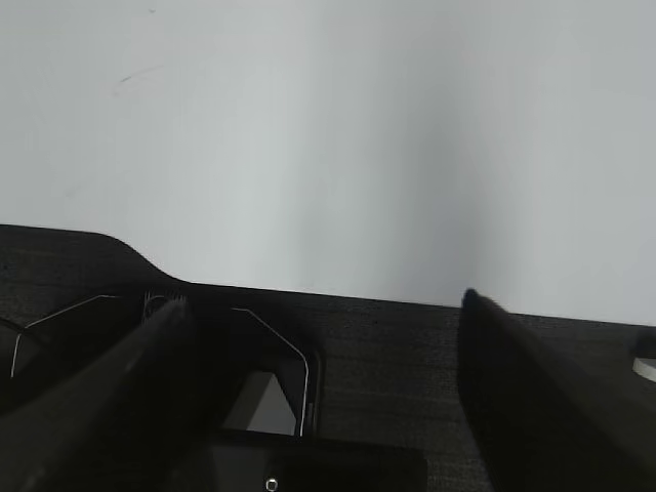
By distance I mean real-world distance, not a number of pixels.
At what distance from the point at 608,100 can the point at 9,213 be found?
36.8 cm

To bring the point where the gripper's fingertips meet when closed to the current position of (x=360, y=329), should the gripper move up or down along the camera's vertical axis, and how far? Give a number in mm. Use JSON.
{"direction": "down", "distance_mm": 190}

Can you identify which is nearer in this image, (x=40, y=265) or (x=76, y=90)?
(x=76, y=90)

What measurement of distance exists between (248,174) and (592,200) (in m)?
0.208

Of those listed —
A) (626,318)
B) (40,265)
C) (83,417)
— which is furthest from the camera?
(40,265)

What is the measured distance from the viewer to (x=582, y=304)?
11.86 inches

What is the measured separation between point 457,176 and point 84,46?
242mm

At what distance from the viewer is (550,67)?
1.008ft

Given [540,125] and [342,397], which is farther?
[342,397]

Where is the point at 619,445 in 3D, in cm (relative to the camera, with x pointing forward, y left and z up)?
(6.4, -3.7, -2.8)

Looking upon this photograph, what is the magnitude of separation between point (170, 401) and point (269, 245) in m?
0.203

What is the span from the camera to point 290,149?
307 millimetres

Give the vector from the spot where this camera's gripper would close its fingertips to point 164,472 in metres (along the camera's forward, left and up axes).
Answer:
(-0.019, 0.032, -0.024)

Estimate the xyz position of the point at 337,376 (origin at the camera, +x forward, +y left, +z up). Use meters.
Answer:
(1.060, -0.016, -0.314)

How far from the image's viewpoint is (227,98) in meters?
0.309

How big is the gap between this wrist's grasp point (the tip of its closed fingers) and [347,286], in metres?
0.183

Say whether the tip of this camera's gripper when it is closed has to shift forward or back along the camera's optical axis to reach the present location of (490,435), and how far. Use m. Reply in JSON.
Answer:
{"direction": "back", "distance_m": 0.019}

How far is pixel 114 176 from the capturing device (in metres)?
0.307

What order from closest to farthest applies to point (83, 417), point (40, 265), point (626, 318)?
1. point (83, 417)
2. point (626, 318)
3. point (40, 265)

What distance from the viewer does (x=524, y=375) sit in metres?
0.086

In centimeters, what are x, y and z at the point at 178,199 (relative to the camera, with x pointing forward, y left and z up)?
(30.7, 9.2, 1.7)

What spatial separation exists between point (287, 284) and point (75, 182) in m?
0.143

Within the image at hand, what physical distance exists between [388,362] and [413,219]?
31.99 inches

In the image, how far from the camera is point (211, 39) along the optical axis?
0.310 meters

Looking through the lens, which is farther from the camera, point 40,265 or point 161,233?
point 40,265

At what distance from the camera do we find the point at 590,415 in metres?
0.073

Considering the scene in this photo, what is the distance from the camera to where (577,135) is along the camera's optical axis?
0.305 metres
